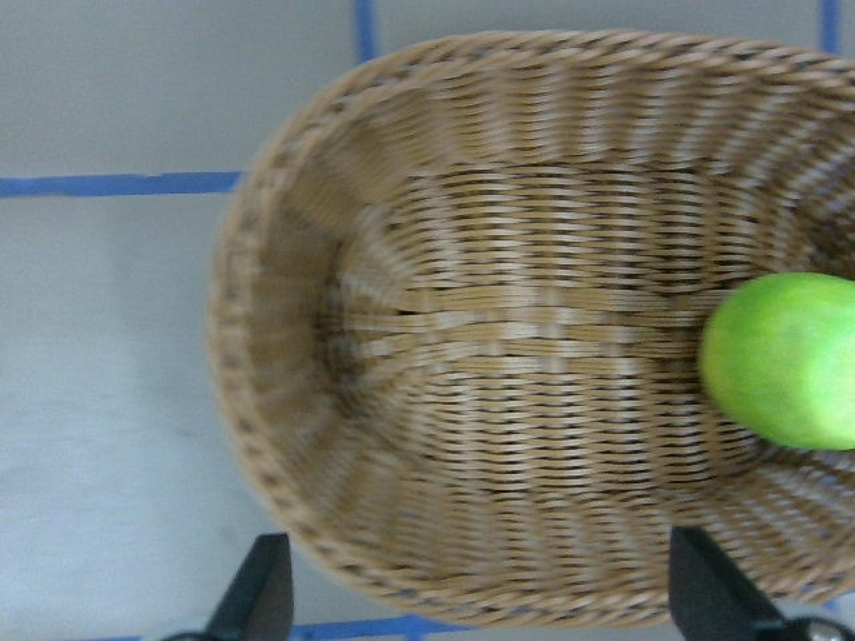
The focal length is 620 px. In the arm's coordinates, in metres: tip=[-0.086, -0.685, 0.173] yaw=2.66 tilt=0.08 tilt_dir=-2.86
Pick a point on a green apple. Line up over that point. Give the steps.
Green apple: at (776, 361)
Going straight down, the gripper lands at: (439, 421)
Offset right in the picture: about 0.139 m
Offset up in the picture: about 0.032 m
Picture right, in the arm's axes = (cos(yaw), sin(yaw)) = (cos(2.66), sin(2.66)) = (-0.886, 0.463)
Picture up, in the arm's axes = (-sin(yaw), cos(yaw)) = (-0.463, -0.886)
Move = offset right * picture right + offset up * picture up = 0.139 * (-0.886, 0.463) + 0.032 * (-0.463, -0.886) = (-0.138, 0.036) m
Target = tip + move = (-0.086, -0.685) + (-0.138, 0.036) = (-0.224, -0.649) m
Distance to move = sqrt((-0.138)^2 + 0.036^2) = 0.143 m
Lined up to begin with (within 0.02 m)? 0.143 >= 0.02, so no
